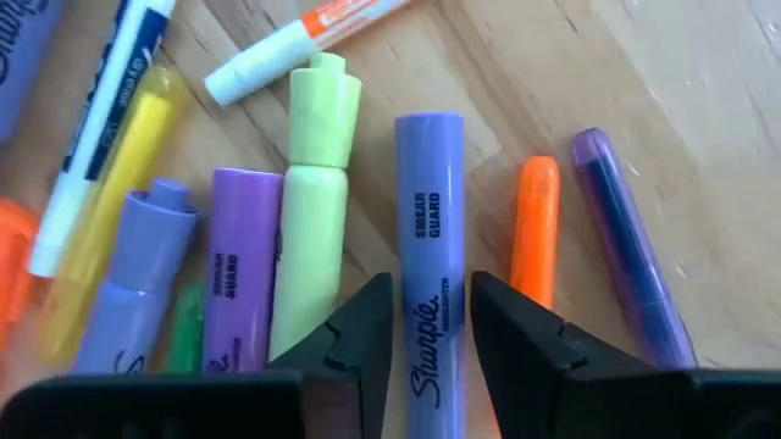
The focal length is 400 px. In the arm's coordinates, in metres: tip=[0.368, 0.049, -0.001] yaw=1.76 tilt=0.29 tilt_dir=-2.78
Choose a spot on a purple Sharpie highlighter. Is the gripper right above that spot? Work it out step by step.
Purple Sharpie highlighter: at (428, 264)
Going straight down, the gripper lands at: (435, 287)
Gap right in the picture ≈ -0.002 m
Gap up in the picture ≈ 0.009 m
Picture right, in the arm's axes = (cos(yaw), sin(yaw)) = (cos(1.76), sin(1.76)) = (-0.188, 0.982)
Picture up, in the arm's axes = (-sin(yaw), cos(yaw)) = (-0.982, -0.188)
Move = gap right · picture right + gap up · picture up = -0.002 · (-0.188, 0.982) + 0.009 · (-0.982, -0.188) = (-0.008, -0.004) m
New position = tip + move = (0.368, 0.049) + (-0.008, -0.004) = (0.360, 0.045) m
Length of the move = √((-0.008)² + (-0.004)²) = 0.009 m
Lined up (within 0.02 m)? 0.009 < 0.02, so yes
